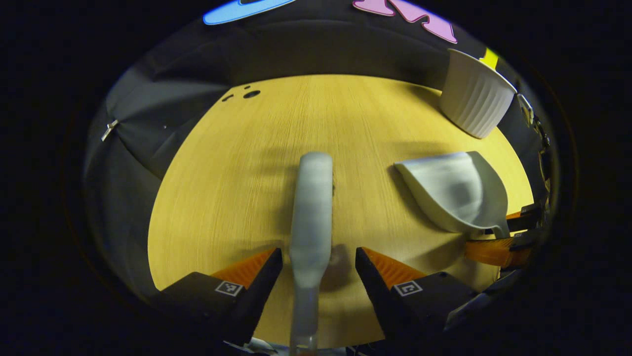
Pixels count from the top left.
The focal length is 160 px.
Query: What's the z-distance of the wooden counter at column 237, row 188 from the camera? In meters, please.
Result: 0.217 meters
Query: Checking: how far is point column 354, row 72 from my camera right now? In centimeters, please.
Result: 44.0 centimeters
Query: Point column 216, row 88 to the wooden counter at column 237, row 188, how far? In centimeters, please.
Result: 57.8 centimeters
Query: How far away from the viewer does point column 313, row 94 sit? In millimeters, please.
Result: 365 millimeters
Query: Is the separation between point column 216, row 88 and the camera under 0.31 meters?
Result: no
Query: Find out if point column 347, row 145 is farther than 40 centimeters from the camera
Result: no
